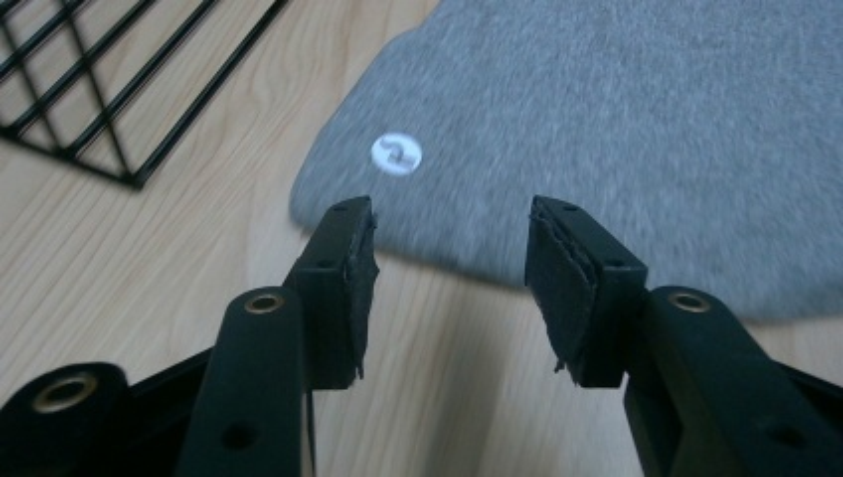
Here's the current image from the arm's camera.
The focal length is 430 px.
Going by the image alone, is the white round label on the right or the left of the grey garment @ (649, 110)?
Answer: Left
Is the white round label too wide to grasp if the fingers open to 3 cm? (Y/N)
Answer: N
